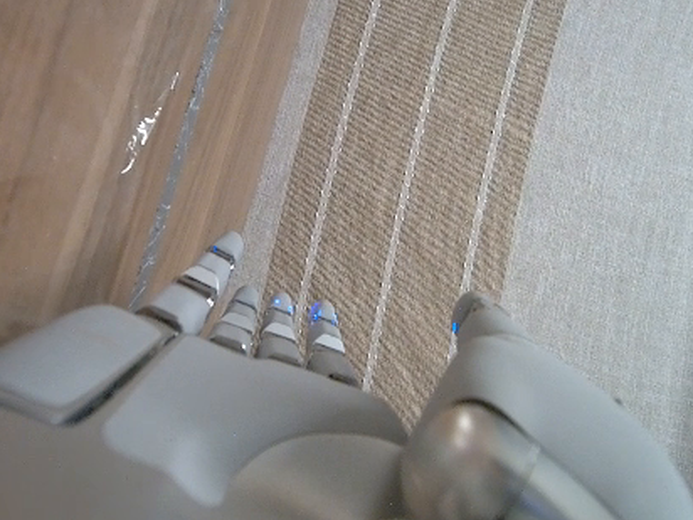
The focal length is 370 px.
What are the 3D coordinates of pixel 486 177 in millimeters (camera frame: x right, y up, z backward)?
(188, 103, -533)

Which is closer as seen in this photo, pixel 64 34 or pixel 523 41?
pixel 64 34

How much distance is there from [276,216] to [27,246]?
36.7 cm

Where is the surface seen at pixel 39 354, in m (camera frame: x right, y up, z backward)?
(-0.052, -0.015, -0.058)

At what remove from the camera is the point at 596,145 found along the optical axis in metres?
0.558

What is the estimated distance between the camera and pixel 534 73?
0.556m

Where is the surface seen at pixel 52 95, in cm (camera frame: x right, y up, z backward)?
(-10.5, 5.4, -12.4)

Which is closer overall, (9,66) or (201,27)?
(9,66)

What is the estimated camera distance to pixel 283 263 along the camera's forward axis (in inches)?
19.15

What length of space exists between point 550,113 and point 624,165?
0.399 ft

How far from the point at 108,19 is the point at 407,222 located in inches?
16.23

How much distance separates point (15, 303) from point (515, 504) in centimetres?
16.9

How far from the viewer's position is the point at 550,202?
1.775ft

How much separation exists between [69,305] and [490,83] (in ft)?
1.842

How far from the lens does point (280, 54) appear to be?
44.4 cm

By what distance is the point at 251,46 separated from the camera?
13.16 inches

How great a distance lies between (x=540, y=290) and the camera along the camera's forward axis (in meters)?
0.527

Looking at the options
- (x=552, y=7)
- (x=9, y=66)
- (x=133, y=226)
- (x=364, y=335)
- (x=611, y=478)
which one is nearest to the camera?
(x=611, y=478)

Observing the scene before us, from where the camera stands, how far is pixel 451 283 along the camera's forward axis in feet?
1.680

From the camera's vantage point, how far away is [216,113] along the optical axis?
11.47 inches

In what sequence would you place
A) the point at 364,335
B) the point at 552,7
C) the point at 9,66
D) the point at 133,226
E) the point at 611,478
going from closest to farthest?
the point at 611,478, the point at 9,66, the point at 133,226, the point at 364,335, the point at 552,7

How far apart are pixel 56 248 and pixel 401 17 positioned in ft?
1.771

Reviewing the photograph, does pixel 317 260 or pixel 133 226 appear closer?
pixel 133 226
